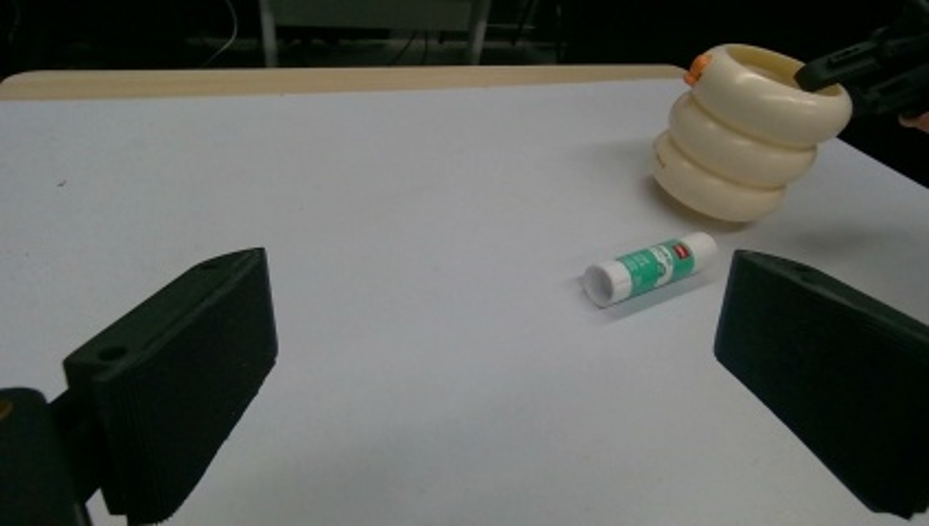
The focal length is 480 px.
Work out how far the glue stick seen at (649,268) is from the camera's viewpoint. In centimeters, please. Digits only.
28
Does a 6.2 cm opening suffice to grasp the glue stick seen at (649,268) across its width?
Yes
